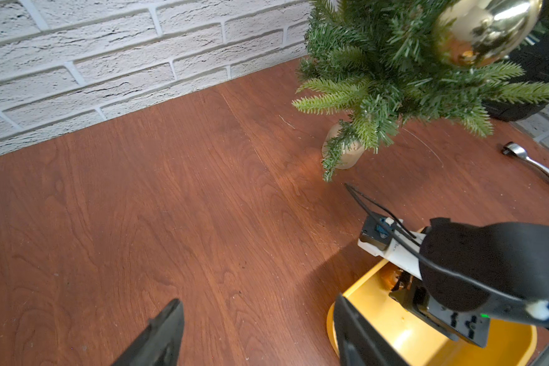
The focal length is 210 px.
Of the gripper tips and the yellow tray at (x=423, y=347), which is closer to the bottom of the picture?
the yellow tray at (x=423, y=347)
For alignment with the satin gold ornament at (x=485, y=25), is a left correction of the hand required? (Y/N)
N
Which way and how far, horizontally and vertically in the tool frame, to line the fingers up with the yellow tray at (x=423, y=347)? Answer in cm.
right: 23.4 cm / down: 24.1 cm
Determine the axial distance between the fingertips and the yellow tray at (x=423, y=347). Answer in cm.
about 10.6 cm
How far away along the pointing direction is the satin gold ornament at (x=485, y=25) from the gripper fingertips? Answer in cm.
about 11.4 cm
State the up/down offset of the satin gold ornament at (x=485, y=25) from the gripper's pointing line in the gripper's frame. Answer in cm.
up: 11.5 cm
